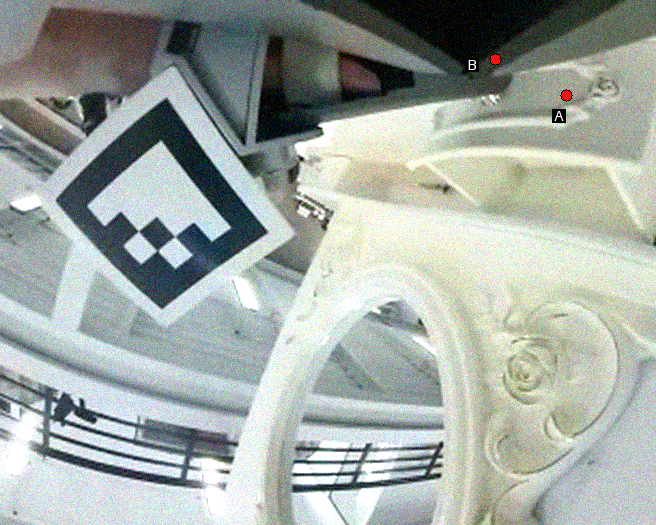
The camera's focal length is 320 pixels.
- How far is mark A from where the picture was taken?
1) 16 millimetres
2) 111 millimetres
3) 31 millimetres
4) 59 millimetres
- 2
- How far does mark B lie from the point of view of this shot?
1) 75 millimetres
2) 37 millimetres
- 1
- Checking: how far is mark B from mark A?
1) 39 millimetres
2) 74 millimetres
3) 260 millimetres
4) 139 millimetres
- 2
